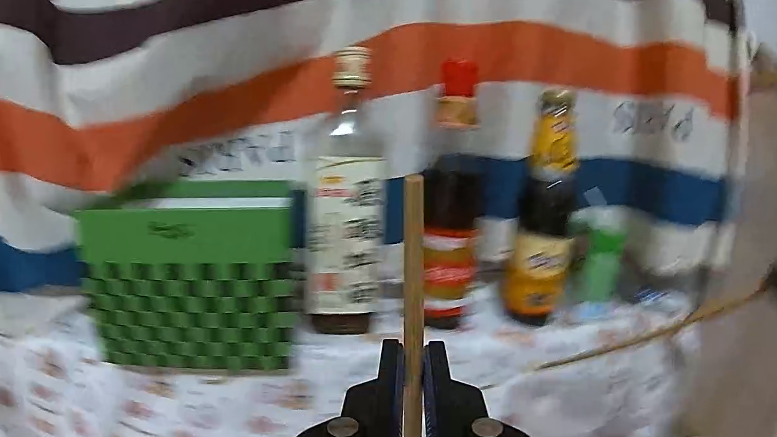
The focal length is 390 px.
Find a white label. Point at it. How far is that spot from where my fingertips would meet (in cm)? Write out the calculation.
Where the fingertips would meet: pixel (406, 351), depth ≈ 13.1 cm
White label: pixel (347, 195), depth ≈ 31.8 cm
Forward = object depth - fingertip depth = 31.8 - 13.1 = 18.7 cm
Right of the fingertips ≈ -4.9 cm
Down from the fingertips ≈ -8.0 cm
Straight-line distance = √(forward² + right² + down²) = √(18.7² + (-4.9)² + (-8.0)²) = 20.9 cm
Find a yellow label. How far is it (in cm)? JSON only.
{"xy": [552, 152], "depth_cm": 35.3}
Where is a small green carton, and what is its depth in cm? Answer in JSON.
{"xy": [186, 280], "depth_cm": 25.0}
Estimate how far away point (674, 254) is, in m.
0.36
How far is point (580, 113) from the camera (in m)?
0.38
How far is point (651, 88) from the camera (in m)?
0.35
